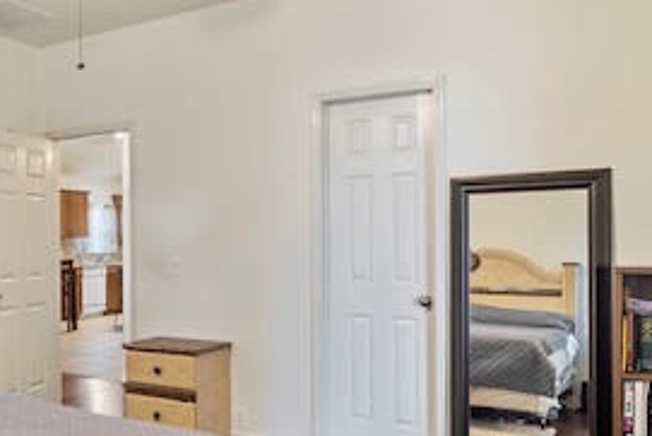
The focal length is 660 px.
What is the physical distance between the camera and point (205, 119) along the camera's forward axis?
3.99 metres

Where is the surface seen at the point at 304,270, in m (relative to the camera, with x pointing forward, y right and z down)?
(3.75, -0.15, 0.30)

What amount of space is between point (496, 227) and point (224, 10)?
1966 millimetres

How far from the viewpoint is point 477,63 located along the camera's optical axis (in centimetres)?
348

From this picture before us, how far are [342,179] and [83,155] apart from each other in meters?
5.85

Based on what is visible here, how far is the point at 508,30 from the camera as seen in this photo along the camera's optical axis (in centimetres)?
343

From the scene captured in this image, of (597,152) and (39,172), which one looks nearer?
(597,152)

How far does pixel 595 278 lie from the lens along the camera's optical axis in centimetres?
328

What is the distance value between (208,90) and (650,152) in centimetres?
224

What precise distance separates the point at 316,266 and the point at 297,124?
803 millimetres

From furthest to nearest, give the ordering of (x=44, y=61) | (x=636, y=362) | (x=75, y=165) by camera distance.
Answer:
(x=75, y=165), (x=44, y=61), (x=636, y=362)

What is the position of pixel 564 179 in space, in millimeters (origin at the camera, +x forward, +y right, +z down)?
(3310, 999, -166)

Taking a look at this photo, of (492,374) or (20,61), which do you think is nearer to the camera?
(492,374)

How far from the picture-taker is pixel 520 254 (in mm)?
3409

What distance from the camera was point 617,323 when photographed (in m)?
3.03

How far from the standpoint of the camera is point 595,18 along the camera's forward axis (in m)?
3.31

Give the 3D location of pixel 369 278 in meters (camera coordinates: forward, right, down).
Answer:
(3.70, 0.19, 0.33)

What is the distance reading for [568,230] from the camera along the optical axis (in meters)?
3.33

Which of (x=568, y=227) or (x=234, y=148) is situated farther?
(x=234, y=148)

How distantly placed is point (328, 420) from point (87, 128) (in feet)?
7.99

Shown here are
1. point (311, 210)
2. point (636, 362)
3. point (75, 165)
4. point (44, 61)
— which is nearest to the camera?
point (636, 362)

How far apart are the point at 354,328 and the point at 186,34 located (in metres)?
2.04

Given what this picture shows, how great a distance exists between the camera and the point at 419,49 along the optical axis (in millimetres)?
3575
